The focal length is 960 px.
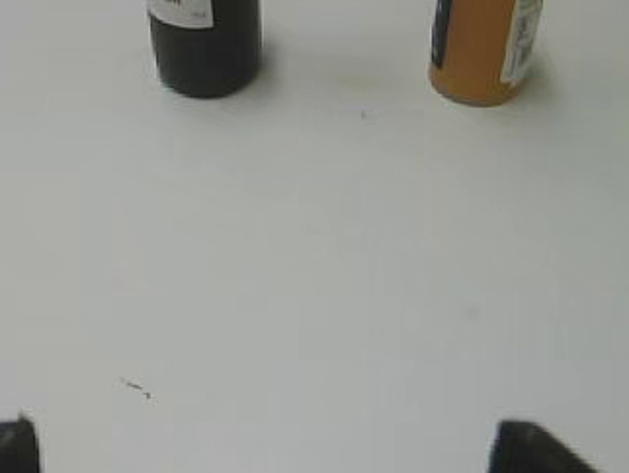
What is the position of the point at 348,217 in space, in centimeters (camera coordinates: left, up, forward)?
(-1.7, 0.9, 46.9)

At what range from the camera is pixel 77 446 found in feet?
1.25

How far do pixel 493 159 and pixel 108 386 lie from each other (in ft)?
0.74

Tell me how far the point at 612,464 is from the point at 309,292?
0.470 ft

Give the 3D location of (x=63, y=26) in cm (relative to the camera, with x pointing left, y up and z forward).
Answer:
(15.0, 12.6, 56.4)

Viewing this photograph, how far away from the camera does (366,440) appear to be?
388mm

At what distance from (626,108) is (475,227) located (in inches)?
4.85

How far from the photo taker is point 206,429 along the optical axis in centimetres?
38.9

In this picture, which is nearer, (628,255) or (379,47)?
(628,255)

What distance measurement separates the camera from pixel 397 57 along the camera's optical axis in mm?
552

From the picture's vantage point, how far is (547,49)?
0.56 metres

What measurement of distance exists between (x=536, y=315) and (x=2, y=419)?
0.23 m

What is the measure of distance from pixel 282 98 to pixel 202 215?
0.10 meters

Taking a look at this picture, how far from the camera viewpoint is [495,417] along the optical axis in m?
0.40

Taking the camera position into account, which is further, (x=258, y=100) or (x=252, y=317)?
(x=258, y=100)

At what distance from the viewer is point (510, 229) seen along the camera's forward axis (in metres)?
0.47

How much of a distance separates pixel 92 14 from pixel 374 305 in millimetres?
270

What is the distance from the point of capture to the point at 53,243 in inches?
17.74

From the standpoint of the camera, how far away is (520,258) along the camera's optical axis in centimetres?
45.2

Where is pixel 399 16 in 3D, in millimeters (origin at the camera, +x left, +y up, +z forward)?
(-50, 131, 578)
